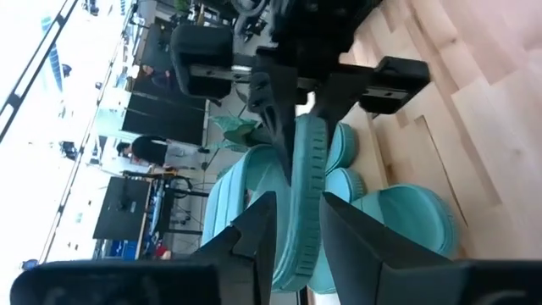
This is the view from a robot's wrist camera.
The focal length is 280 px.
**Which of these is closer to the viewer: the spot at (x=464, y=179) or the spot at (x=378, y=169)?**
Going with the spot at (x=464, y=179).

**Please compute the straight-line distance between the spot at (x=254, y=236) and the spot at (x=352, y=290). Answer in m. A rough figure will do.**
roughly 0.03 m

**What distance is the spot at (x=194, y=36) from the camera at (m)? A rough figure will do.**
Somewhere near 0.18 m.

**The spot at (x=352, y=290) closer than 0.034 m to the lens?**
no

